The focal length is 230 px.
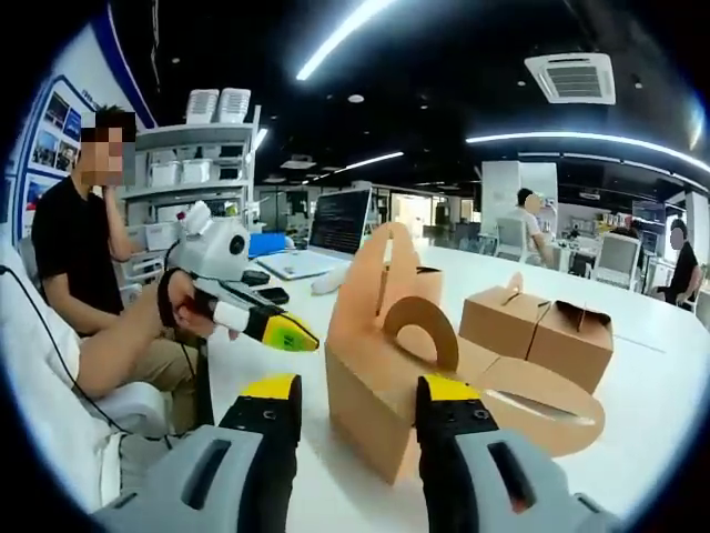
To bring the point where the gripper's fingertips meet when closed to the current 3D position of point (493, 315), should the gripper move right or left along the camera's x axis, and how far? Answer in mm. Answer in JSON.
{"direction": "right", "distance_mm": 137}

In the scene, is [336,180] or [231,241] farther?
[336,180]

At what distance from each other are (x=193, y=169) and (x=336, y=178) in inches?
169.18

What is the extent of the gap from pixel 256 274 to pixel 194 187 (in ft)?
5.679

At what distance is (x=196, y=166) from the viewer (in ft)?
5.264

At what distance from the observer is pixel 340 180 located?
5.581 metres

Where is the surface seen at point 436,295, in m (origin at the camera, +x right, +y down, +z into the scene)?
(0.136, 0.049, 0.394)

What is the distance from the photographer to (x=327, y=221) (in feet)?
2.916

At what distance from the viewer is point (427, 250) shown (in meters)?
1.173

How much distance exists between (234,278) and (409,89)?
3.201m

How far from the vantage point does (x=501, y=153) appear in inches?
150.89

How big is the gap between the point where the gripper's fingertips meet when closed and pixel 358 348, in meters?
0.019

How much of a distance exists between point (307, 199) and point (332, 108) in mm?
3015

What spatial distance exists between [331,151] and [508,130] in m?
3.704

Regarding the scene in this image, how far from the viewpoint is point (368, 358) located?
0.432ft

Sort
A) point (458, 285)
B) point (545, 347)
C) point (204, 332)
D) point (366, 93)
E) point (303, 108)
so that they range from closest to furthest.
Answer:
point (545, 347)
point (204, 332)
point (458, 285)
point (366, 93)
point (303, 108)

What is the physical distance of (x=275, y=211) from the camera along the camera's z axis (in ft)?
18.627

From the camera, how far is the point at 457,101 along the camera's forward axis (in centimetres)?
238.5

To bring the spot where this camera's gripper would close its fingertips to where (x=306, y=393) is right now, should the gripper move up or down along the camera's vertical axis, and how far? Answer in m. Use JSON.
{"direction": "down", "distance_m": 0.074}

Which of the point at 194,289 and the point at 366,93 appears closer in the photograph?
the point at 194,289

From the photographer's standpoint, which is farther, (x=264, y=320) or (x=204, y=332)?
(x=204, y=332)

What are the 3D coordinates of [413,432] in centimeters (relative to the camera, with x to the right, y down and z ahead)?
(2.6, 7.9, 9.0)

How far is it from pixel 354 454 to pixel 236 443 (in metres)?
0.135

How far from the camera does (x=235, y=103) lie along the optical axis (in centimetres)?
159.7

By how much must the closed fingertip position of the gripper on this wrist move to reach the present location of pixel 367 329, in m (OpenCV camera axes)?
(-0.005, -0.014, 0.026)

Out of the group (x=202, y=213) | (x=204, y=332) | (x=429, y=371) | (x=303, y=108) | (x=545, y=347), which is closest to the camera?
(x=429, y=371)

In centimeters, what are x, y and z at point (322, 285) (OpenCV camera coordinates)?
(-8.0, 3.9, 50.8)
